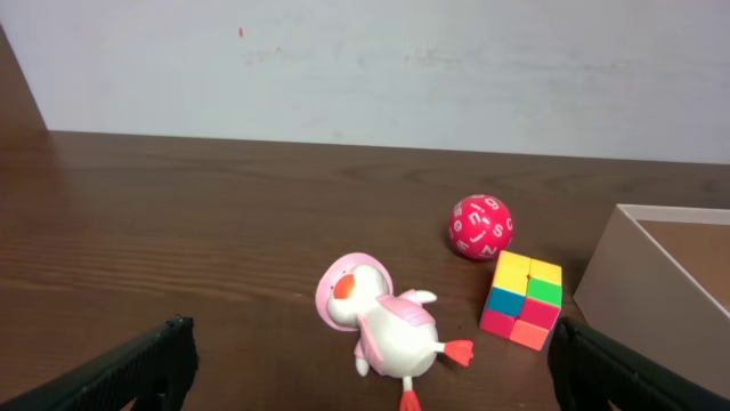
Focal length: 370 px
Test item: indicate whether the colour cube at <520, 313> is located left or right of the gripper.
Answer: Right!
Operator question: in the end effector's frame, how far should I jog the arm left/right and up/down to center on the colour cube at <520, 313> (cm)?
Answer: It's 11.5 cm right and 12.2 cm down in the gripper's frame.
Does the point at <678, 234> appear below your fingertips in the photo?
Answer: No.
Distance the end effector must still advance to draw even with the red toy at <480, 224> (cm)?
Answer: 23.2 cm from the fingertips.
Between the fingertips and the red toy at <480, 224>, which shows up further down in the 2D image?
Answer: In the 2D image, the fingertips appear further down.
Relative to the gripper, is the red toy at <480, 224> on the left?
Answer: no
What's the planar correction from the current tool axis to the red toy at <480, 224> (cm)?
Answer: The alignment correction needed for the red toy at <480, 224> in the tool frame is 10.5 cm right and 9.4 cm down.
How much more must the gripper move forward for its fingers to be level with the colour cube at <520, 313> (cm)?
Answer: 14.4 cm in the pointing direction.
